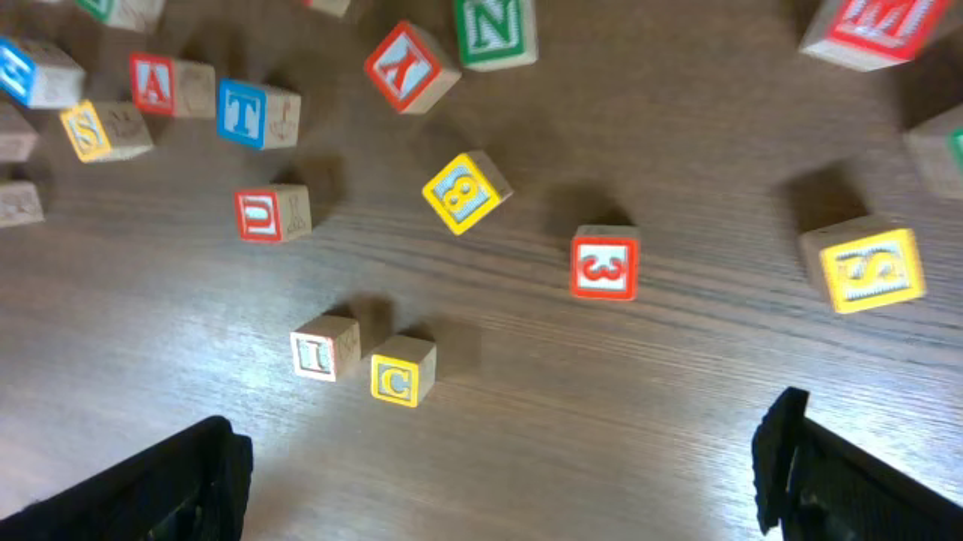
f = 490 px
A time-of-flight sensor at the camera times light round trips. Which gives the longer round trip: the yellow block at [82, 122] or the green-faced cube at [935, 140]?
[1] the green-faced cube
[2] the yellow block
[2] the yellow block
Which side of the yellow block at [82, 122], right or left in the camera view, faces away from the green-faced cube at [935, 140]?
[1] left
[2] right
[1] left
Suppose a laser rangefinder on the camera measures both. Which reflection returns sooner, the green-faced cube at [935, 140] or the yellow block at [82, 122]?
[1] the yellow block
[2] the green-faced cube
[2] the green-faced cube
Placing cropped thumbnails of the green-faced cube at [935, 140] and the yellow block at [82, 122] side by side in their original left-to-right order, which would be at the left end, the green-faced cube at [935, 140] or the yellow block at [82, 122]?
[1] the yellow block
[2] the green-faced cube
[1] the yellow block
